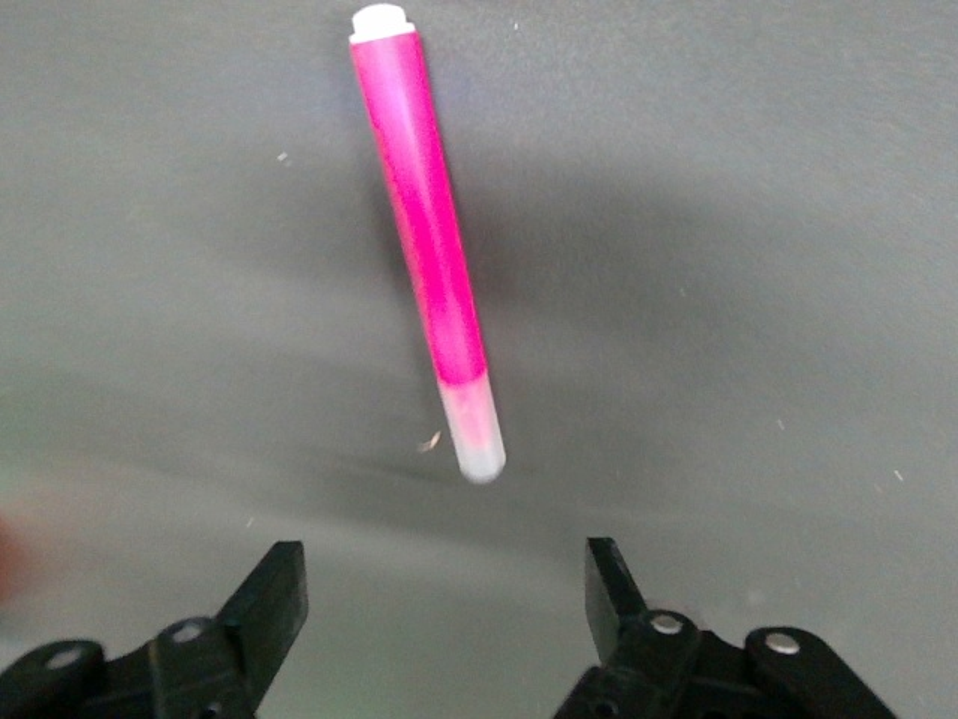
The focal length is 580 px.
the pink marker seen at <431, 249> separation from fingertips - 93 millimetres
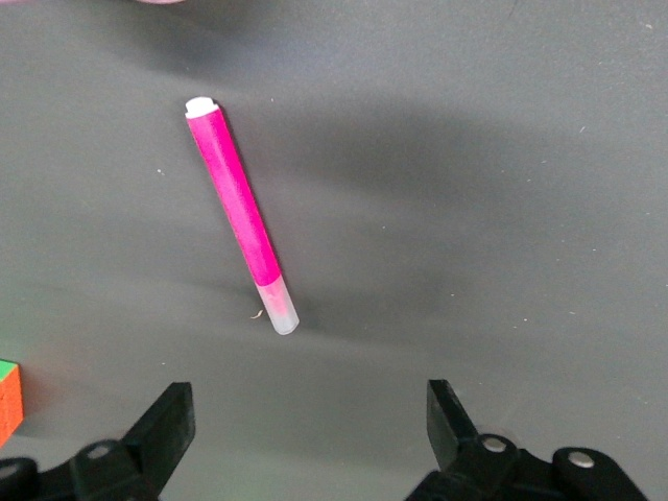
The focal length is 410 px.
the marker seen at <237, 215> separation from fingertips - 97 millimetres
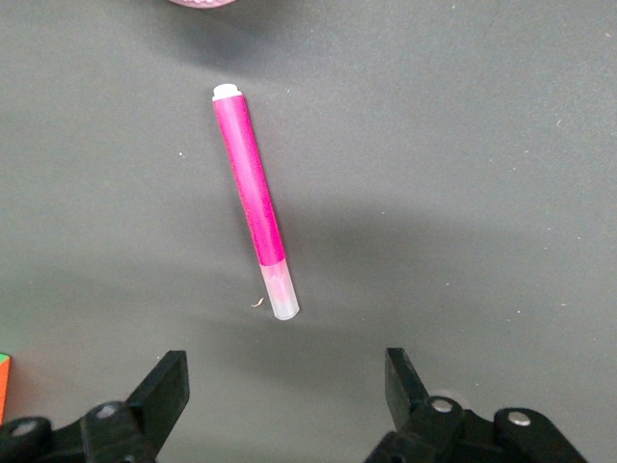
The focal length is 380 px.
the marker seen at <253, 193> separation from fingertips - 94 millimetres
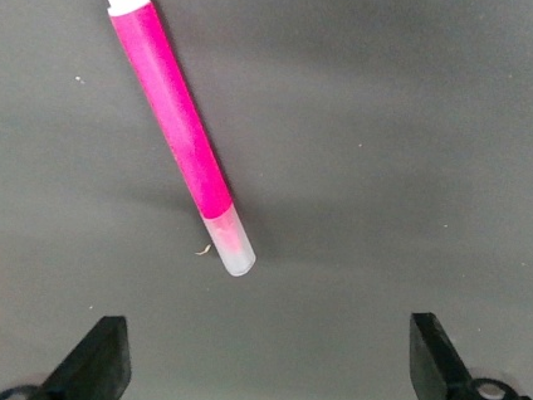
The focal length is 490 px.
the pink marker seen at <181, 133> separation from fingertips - 87 millimetres
